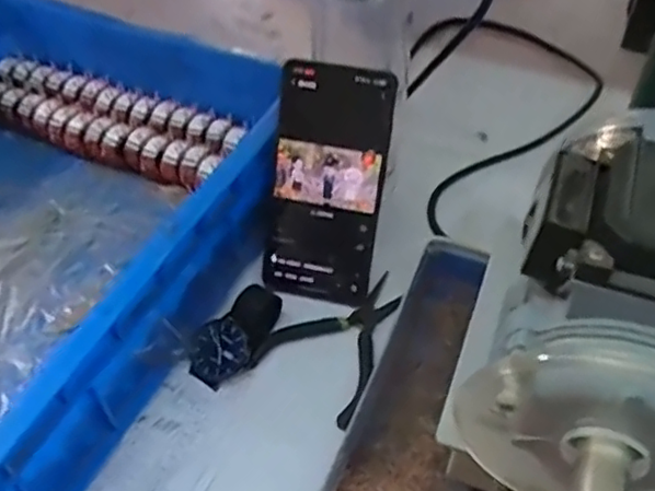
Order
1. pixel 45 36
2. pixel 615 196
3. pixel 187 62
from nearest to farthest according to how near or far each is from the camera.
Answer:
pixel 615 196, pixel 187 62, pixel 45 36

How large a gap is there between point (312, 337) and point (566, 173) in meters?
0.238

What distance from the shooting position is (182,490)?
1.331 ft

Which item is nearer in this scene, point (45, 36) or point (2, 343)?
point (2, 343)

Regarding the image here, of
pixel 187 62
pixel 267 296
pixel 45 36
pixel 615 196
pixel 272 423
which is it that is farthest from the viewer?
pixel 45 36

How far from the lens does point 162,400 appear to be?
44.6 cm

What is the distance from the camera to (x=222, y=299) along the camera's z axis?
499 mm

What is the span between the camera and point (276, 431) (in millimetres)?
428

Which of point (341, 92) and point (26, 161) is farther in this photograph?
point (26, 161)

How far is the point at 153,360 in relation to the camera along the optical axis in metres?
0.441

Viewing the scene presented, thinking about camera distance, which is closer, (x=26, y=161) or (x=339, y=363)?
(x=339, y=363)

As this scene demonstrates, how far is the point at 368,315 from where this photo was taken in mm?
486

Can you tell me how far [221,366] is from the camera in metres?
0.452

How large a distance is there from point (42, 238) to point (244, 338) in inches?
7.63

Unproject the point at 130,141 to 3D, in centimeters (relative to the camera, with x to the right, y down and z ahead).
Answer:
(-15.9, -8.4, 56.6)

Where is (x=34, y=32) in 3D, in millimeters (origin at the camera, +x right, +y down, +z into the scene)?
(-264, -193, 635)

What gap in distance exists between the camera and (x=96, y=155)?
58.1 cm

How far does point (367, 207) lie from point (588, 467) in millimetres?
245

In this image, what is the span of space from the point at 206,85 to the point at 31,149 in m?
0.165

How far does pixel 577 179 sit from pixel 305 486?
9.51 inches

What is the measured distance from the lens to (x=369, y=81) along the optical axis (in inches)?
17.72

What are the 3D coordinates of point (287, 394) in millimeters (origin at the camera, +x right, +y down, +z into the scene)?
(-26, 96, 444)

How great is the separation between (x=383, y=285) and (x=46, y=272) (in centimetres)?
24.7
